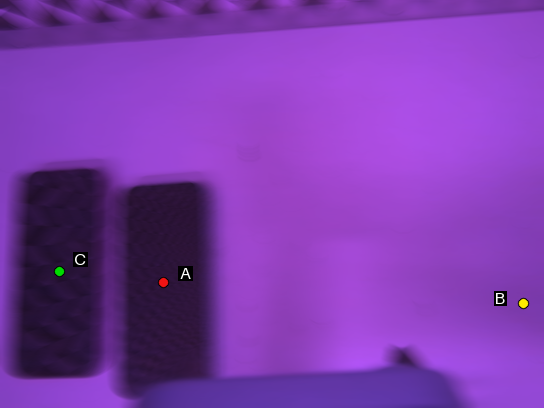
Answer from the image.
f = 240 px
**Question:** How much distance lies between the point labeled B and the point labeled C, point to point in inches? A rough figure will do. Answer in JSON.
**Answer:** {"result_in": 14}

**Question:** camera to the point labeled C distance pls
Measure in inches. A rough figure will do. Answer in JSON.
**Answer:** {"result_in": 8}

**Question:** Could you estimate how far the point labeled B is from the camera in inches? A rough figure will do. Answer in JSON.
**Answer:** {"result_in": 6}

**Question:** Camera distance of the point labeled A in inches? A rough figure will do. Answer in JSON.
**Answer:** {"result_in": 7}

